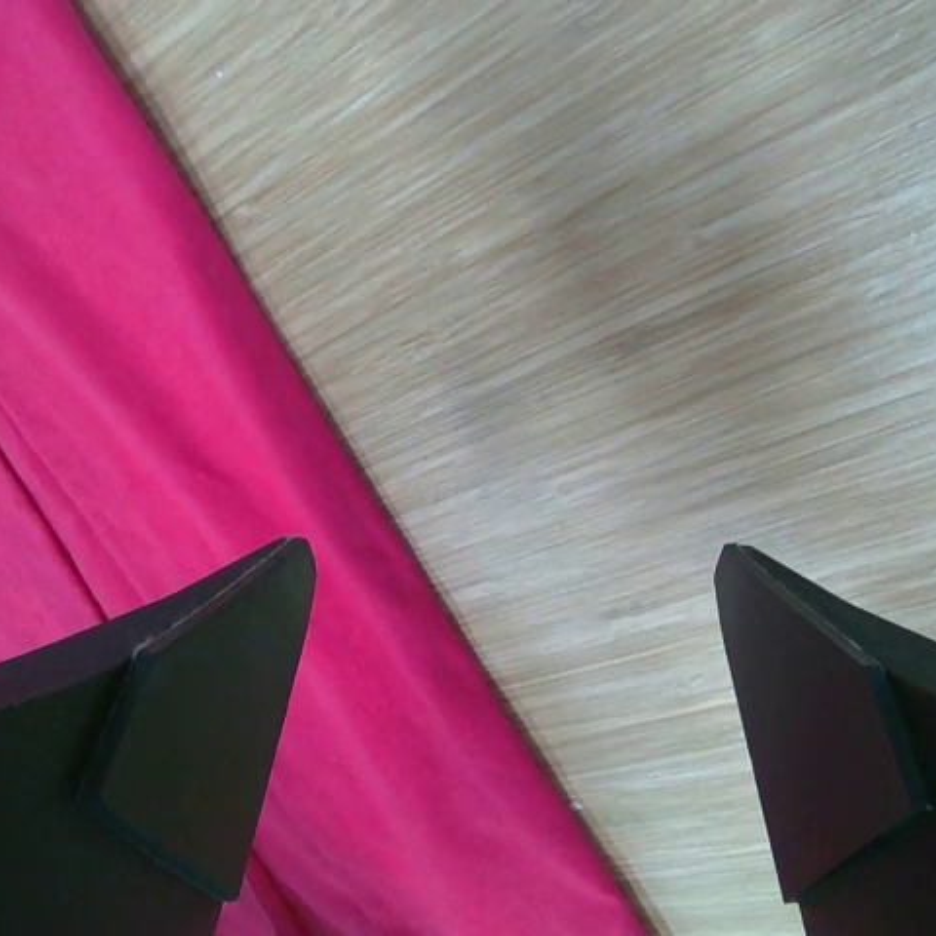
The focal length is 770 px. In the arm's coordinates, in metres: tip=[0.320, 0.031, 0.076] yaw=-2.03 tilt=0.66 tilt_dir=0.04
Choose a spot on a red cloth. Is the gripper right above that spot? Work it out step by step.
Red cloth: pixel (112, 428)
Spot straight below the gripper: (596, 466)
Offset right in the image ≈ -0.162 m
Offset up in the image ≈ -0.003 m
Image right, in the arm's axes = (cos(yaw), sin(yaw)) = (cos(-2.03), sin(-2.03)) = (-0.443, -0.896)
Image up, in the arm's axes = (-sin(yaw), cos(yaw)) = (0.896, -0.443)
Move = offset right × image right + offset up × image up = -0.162 × (-0.443, -0.896) + (-0.003) × (0.896, -0.443) = (0.069, 0.146) m
New position = tip + move = (0.320, 0.031) + (0.069, 0.146) = (0.389, 0.177) m
Length of the move = √(0.069² + 0.146²) = 0.161 m
Lined up (within 0.02 m)? 0.161 ≥ 0.02, so no
